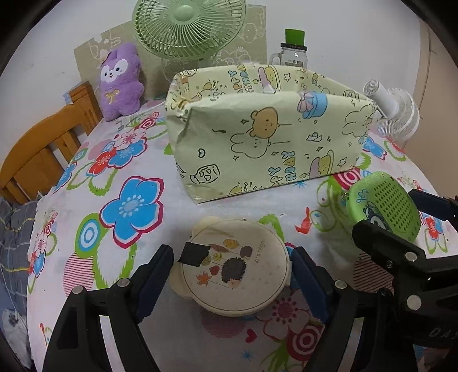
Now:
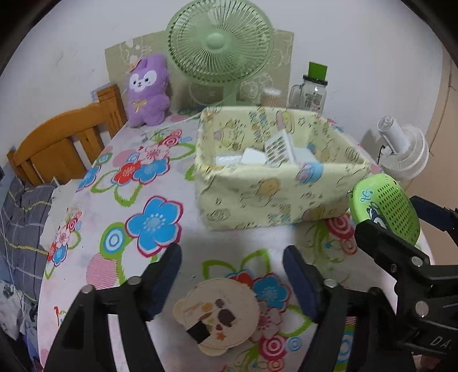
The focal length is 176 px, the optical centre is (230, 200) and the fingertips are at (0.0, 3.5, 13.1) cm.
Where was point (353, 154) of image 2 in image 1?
[352, 96]
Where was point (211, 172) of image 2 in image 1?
[186, 105]
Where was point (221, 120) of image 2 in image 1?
[197, 83]
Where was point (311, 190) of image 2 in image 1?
[318, 128]
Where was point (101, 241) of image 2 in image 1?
[76, 239]
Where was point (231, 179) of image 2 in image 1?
[214, 112]
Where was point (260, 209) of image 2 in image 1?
[257, 161]
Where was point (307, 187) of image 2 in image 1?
[313, 124]
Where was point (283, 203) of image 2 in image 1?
[286, 150]
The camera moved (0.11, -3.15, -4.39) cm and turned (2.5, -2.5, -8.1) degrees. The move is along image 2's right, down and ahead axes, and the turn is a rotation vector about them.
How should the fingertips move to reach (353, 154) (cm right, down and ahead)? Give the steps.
Same point in image 1: (352, 96)
Lens distortion: too large to triangulate
Estimated depth ~ 17.8 cm
Right of the camera ~ 15.5 cm
Down from the camera ~ -5.7 cm
Offset = (right, down, depth) - fingertips = (15.5, -5.7, 17.8) - (0.0, 3.5, 13.1) = (15.5, -9.2, 4.7) cm
Would closing now pinch that exact spot? no
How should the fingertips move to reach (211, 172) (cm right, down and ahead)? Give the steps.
Same point in image 1: (186, 105)
Lens distortion: too large to triangulate
Estimated depth ~ 13.6 cm
Right of the camera = (x - centre x) * depth / focal length = (211 - 230) * 13.6 / 176 = -1.5 cm
Down from the camera = (y - centre y) * depth / focal length = (172 - 200) * 13.6 / 176 = -2.2 cm
Offset = (right, down, depth) - fingertips = (-1.5, -2.2, 13.6) - (0.0, 3.5, 13.1) = (-1.5, -5.7, 0.5) cm
Would closing now pinch that exact spot? no
